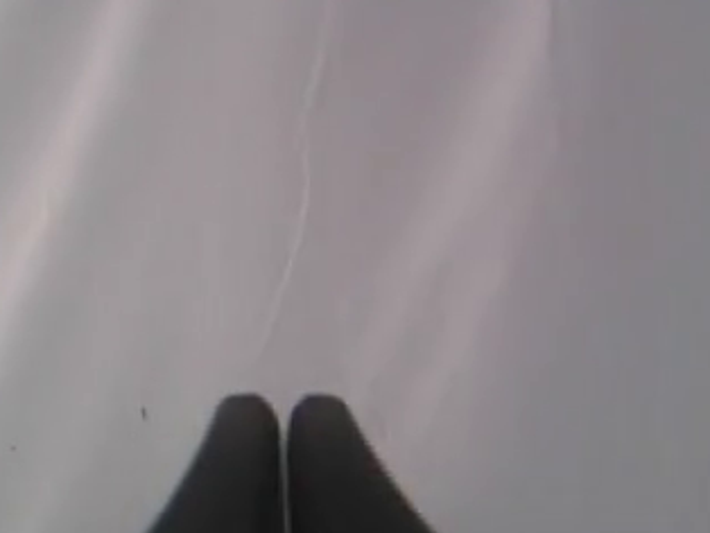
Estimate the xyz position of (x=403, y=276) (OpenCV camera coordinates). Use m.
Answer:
(0.034, 0.007, 0.803)

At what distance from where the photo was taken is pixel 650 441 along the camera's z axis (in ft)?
2.549

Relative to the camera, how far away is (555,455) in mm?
790

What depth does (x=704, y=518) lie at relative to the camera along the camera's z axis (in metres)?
0.775

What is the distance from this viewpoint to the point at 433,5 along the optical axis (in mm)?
773

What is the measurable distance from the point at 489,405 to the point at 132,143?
1.068 ft

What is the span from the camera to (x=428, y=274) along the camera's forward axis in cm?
79.8

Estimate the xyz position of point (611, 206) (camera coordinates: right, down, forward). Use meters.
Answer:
(0.170, -0.041, 0.763)

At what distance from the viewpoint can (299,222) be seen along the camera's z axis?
0.814m

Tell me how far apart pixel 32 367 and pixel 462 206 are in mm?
367

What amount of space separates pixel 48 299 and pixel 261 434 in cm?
79.4

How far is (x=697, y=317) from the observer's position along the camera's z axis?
2.500 feet

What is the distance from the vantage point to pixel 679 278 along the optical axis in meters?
0.761

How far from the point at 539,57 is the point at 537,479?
29.0cm

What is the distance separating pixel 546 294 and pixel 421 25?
0.671ft

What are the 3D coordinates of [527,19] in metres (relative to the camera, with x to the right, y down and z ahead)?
(0.116, -0.168, 0.761)

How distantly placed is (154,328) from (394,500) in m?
0.776

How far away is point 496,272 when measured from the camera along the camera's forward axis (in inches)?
30.97
